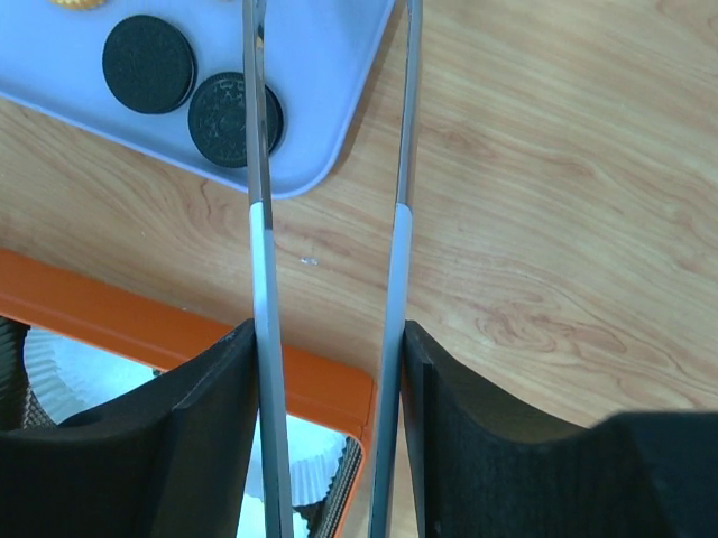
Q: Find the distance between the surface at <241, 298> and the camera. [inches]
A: 10.9
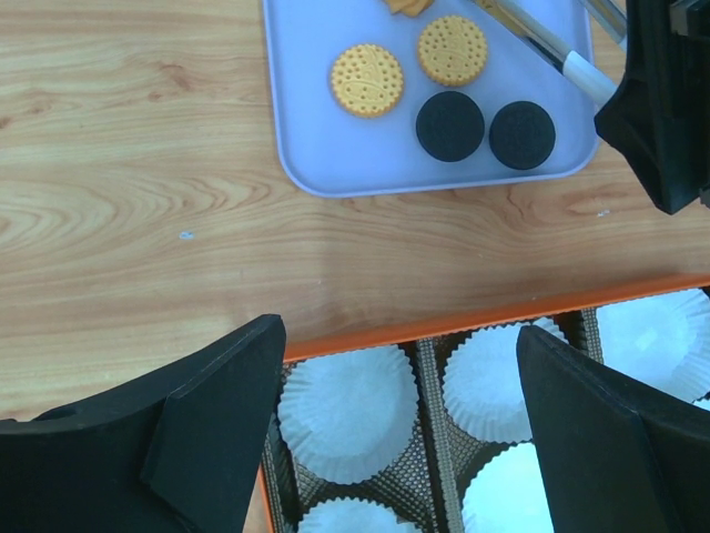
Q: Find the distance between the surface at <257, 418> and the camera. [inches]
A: 5.0
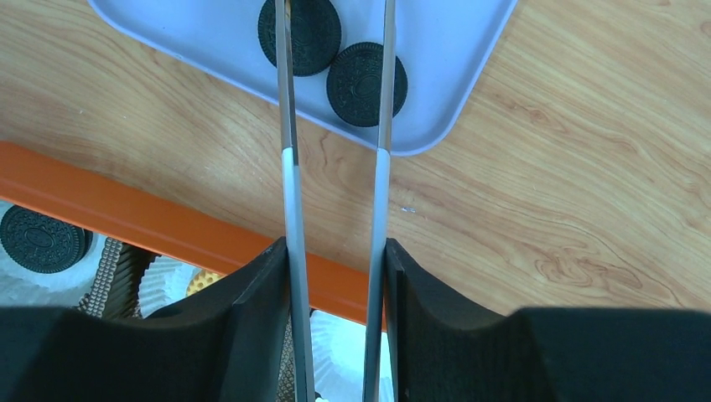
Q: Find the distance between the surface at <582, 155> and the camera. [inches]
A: 9.1
